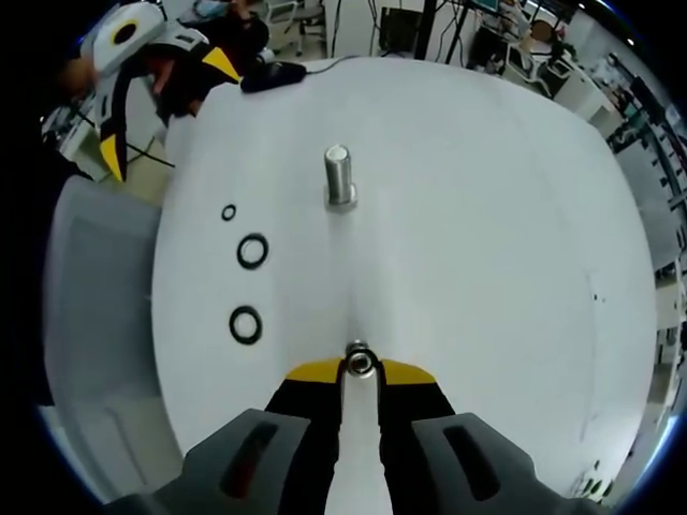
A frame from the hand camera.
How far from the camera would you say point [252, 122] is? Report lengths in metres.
About 0.247 m.

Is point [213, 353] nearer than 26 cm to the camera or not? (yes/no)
Yes.

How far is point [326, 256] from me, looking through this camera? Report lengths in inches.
About 7.8 in.

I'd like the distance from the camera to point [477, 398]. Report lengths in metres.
About 0.162 m.

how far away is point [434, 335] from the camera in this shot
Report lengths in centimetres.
About 17.9 cm.

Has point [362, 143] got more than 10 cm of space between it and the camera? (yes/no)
Yes.

